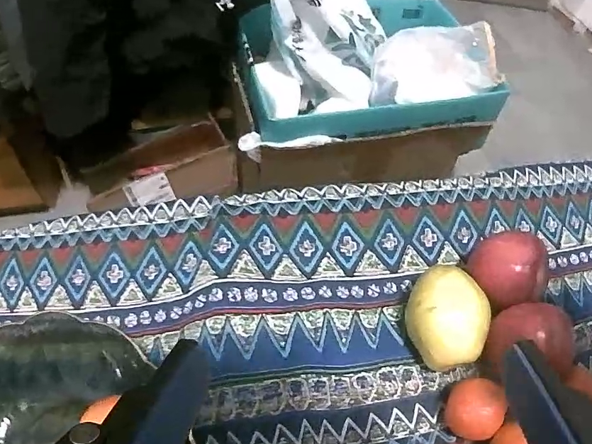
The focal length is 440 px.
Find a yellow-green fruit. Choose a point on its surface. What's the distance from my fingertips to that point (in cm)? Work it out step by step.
Where the fingertips would meet: pixel (353, 340), depth ~ 13.1 cm
Yellow-green fruit: pixel (449, 310), depth ~ 29.5 cm
Ahead = object depth - fingertip depth = 29.5 - 13.1 = 16.4 cm
Right of the fingertips ~ 6.6 cm
Down from the fingertips ~ 2.3 cm
Total distance = sqrt(ahead**2 + right**2 + down**2) = sqrt(16.4**2 + 6.6**2 + 2.3**2) = 17.8 cm
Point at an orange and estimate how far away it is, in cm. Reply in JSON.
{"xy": [476, 403], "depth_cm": 27.4}
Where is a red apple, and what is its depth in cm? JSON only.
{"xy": [539, 323], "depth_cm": 28.6}
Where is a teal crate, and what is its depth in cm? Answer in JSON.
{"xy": [393, 12], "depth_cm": 68.7}
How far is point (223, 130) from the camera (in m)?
0.732
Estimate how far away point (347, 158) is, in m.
0.564
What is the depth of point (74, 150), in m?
0.707
